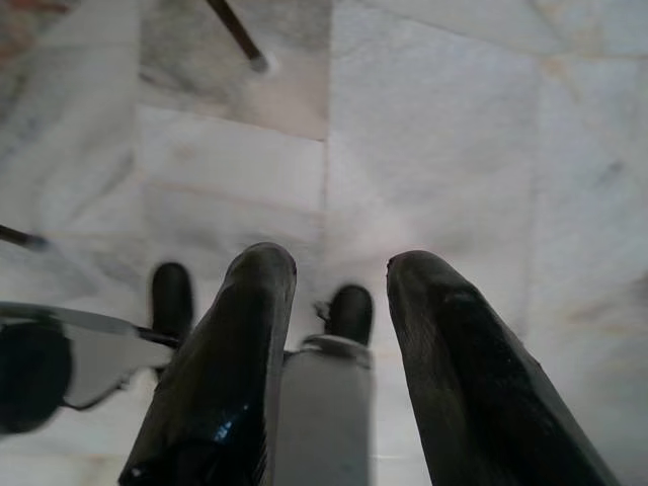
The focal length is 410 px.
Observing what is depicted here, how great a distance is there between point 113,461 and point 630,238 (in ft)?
2.943

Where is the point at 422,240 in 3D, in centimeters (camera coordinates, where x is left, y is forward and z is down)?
(-15.5, 64.1, 0.3)

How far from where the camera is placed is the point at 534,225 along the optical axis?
63.5cm

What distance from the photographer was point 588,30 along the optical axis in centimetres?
63.6

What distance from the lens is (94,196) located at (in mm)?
665

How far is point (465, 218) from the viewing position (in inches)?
25.12

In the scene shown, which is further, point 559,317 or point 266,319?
point 559,317

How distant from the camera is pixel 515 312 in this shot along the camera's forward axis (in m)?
0.638

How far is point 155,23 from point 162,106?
136mm

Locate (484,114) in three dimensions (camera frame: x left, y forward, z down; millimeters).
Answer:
(-252, 639, -194)

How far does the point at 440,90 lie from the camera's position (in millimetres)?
643

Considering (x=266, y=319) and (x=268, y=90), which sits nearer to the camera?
(x=266, y=319)

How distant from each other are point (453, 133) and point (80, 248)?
2.057 feet

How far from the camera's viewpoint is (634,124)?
63.3 cm

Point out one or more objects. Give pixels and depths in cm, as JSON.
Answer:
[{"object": "floor", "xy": [456, 120], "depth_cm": 63.8}]

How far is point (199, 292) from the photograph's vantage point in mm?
655

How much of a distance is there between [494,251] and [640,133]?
290 millimetres
